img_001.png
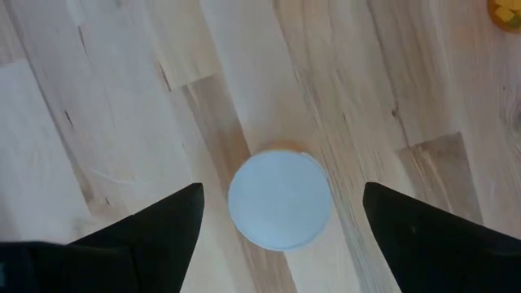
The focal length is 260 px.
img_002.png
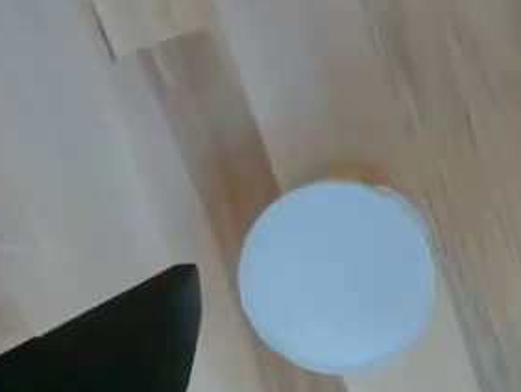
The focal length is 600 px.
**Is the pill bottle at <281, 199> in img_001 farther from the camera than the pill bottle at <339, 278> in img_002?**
nope

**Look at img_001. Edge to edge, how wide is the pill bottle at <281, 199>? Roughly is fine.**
4cm

